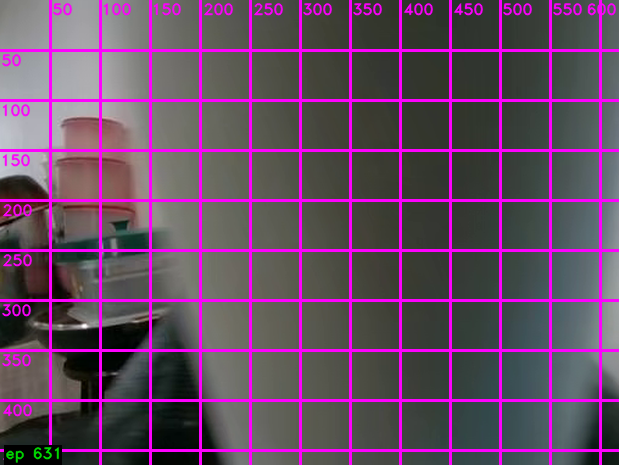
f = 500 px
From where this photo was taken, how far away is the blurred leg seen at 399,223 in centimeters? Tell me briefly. Around 7.1 cm.
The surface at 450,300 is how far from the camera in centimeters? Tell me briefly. Maybe 7.1 cm.
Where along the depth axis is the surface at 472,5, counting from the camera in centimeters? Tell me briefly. Close to 7.9 cm.
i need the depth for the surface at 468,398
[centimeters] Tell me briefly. Roughly 6.9 cm from the viewpoint.
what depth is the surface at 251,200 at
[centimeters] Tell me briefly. I'd say 8.2 cm.
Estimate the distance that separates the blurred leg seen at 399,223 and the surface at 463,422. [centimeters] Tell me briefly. Straight line: 2.9 cm.
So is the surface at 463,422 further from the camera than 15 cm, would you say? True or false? false
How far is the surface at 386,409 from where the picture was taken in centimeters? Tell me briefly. 6.8 cm.
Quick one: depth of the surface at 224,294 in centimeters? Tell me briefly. Depth: 8.2 cm.
